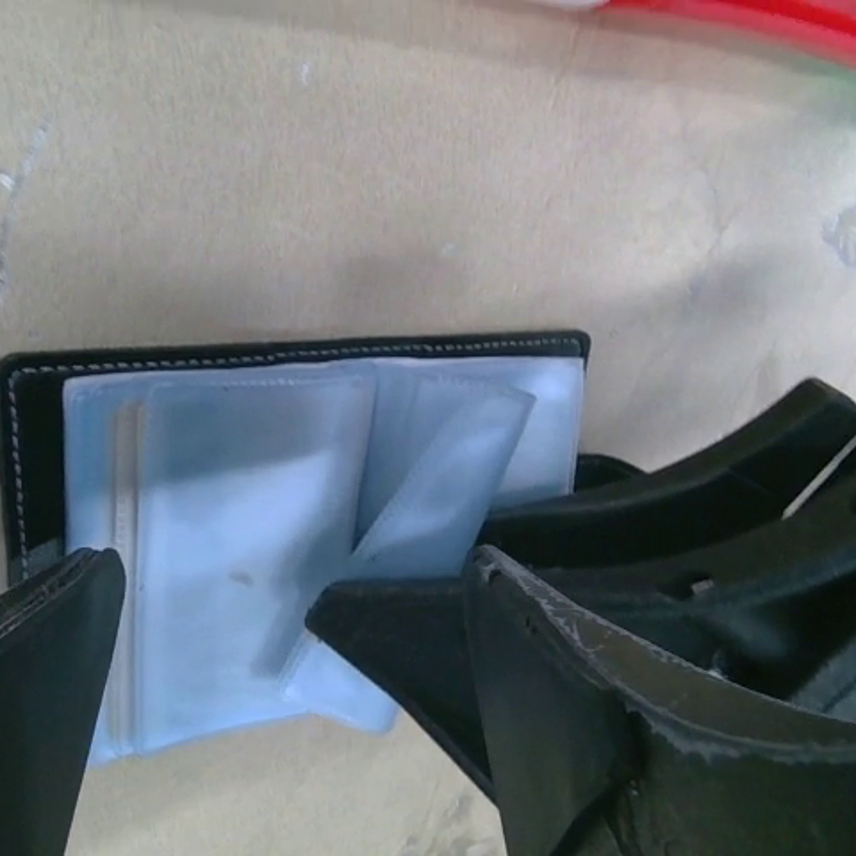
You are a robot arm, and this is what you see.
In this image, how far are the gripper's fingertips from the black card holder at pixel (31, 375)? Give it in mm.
62
